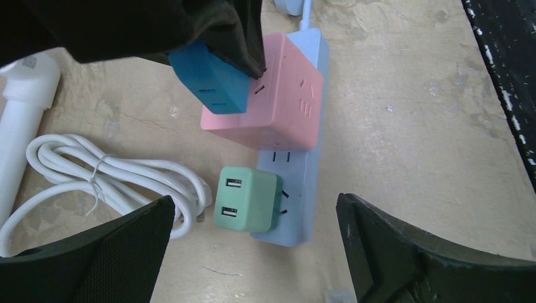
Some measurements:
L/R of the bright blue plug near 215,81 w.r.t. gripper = left
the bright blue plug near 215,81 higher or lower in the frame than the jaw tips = higher
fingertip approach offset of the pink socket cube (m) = 0.03
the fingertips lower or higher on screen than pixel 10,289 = higher
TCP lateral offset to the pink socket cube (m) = 0.01 to the right
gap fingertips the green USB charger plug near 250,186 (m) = 0.02
